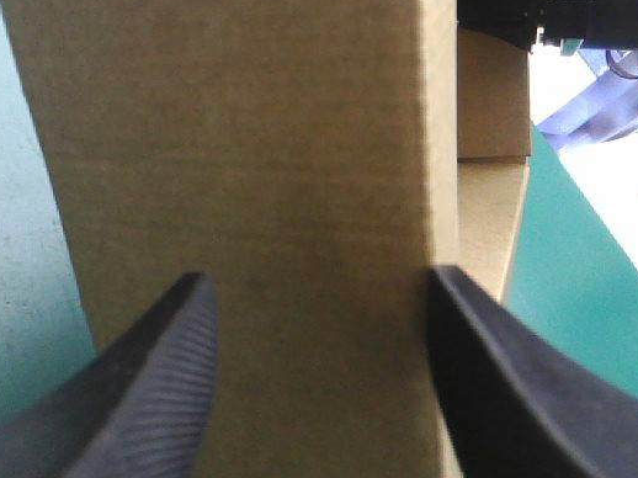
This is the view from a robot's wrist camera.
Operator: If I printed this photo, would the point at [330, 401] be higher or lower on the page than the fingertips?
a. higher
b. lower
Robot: b
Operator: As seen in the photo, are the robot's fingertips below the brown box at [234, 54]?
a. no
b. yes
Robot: b
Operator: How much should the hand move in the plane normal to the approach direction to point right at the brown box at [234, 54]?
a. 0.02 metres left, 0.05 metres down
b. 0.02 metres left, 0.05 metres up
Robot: b
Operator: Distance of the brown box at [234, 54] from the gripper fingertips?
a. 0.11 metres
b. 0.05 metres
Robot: b
